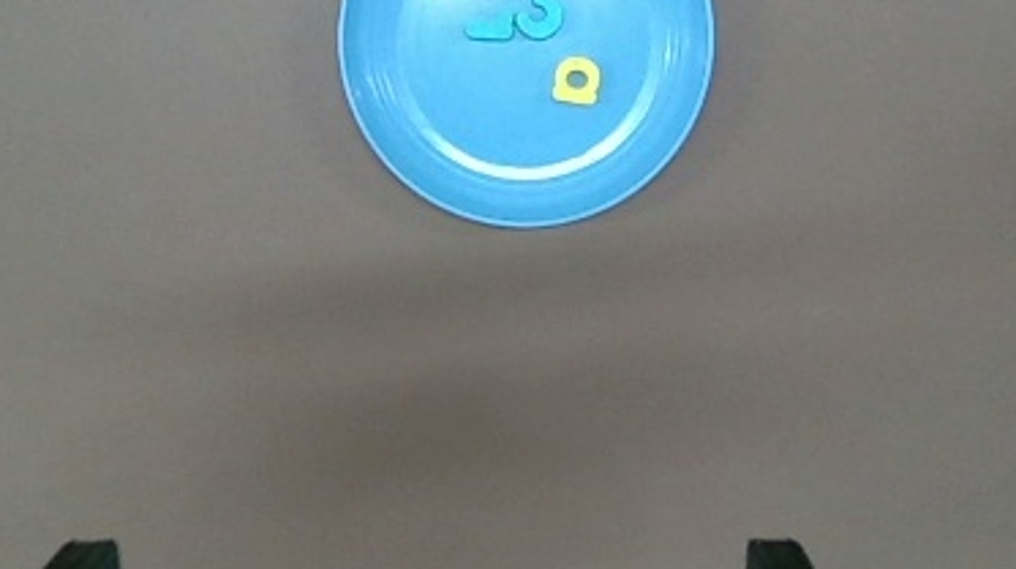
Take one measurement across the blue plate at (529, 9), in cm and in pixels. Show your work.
Real span: about 19.6 cm
Opposite edges: (341, 39), (712, 39)
Span in pixels = 712 - 341 = 371 px
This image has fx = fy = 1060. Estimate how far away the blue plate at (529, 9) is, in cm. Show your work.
Distance = focal length * real span / span in pixels = 1060 * 19.6 / 371 = 56.0 cm
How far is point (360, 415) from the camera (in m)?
0.603
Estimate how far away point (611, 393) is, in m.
0.607
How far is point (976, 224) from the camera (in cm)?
60.2
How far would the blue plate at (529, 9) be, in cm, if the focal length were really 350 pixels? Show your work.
Distance = focal length * real span / span in pixels = 350 * 19.6 / 371 = 18.5 cm
